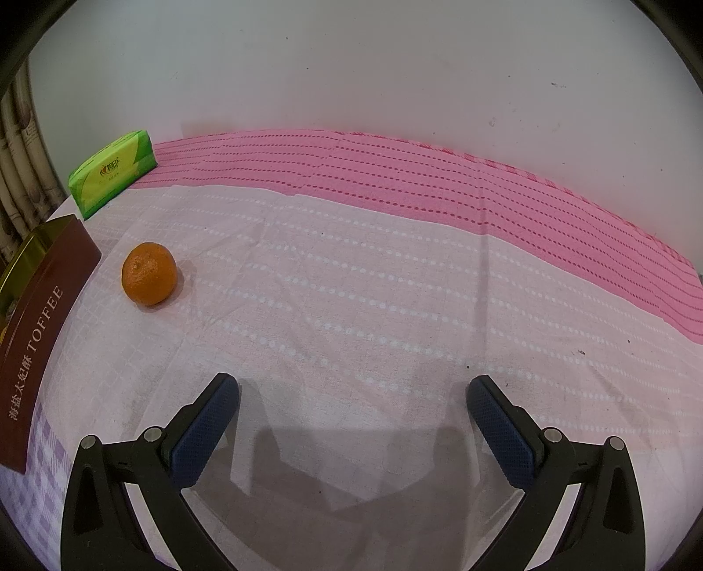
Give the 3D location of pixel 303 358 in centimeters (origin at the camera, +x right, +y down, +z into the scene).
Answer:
(-2.2, 2.8, 12.0)

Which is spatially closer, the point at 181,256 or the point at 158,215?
the point at 181,256

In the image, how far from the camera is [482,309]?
0.443 feet

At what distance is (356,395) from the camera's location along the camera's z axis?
0.110 m

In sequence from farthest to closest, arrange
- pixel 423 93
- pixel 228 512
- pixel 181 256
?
pixel 423 93 → pixel 181 256 → pixel 228 512

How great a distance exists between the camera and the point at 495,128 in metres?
0.221

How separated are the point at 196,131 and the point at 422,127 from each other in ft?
1.128

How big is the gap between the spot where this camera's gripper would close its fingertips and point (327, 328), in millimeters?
25

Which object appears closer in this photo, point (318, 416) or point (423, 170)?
point (318, 416)

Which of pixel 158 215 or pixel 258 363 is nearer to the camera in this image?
pixel 258 363

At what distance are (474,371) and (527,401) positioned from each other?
0.108ft

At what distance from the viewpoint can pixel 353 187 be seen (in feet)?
0.664

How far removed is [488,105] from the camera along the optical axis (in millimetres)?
204

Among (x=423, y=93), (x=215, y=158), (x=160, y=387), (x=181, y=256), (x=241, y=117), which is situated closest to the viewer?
(x=160, y=387)

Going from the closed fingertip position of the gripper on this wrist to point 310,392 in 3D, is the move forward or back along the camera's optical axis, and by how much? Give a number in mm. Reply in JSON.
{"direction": "back", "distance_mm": 19}

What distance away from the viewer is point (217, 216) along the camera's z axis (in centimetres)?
18.5

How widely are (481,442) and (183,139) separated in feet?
1.701

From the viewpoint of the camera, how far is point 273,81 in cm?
24.4

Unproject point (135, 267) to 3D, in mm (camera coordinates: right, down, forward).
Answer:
(-124, -17, 118)

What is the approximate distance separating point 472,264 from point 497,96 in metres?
0.205

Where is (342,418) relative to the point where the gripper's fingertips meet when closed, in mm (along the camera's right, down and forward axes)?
(-5, 13, -25)

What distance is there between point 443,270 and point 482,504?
12.5cm

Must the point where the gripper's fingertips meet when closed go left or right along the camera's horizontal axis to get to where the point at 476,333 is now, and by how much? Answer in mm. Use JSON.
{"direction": "right", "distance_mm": 62}

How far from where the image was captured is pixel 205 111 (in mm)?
290

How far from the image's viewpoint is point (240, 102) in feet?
0.896

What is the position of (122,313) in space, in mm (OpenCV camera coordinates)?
(-152, 11, 131)

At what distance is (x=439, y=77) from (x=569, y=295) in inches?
9.43
